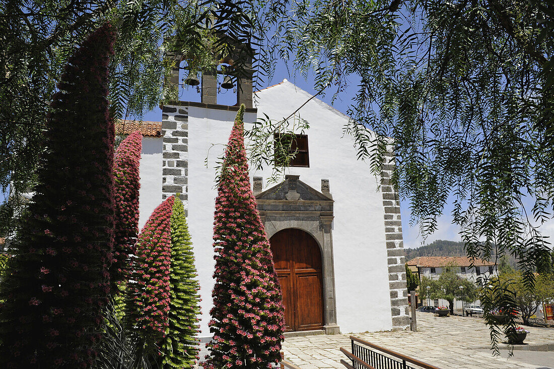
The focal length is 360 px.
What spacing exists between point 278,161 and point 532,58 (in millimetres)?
1516

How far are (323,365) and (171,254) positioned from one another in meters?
3.66

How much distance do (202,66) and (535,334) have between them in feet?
51.2

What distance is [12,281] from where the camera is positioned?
4.94 ft

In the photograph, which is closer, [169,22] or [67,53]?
[169,22]

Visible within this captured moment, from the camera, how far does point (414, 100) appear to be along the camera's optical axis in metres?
2.26

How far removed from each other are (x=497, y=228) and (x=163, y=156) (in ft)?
25.9

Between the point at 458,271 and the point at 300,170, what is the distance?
43.8 metres

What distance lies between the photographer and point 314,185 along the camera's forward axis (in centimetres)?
964

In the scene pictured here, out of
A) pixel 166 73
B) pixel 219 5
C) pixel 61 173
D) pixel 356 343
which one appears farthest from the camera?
pixel 356 343

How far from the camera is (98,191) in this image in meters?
1.68

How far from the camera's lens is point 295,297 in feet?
29.9

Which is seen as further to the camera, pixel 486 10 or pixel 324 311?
pixel 324 311

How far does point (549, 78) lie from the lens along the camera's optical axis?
0.72 meters

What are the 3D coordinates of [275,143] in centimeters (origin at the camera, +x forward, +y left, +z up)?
(221, 1, 25)

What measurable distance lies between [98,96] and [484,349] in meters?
9.45

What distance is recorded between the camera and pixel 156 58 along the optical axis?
2.28m

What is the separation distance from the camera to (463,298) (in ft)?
97.3

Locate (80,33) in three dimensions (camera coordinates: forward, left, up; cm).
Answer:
(207, 113, 88)

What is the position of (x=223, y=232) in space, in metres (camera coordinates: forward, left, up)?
(4.09, 0.61, -0.55)

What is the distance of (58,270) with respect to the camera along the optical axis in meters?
1.55

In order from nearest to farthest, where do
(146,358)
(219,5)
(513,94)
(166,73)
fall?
(219,5) < (513,94) < (166,73) < (146,358)

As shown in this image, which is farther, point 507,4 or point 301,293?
point 301,293
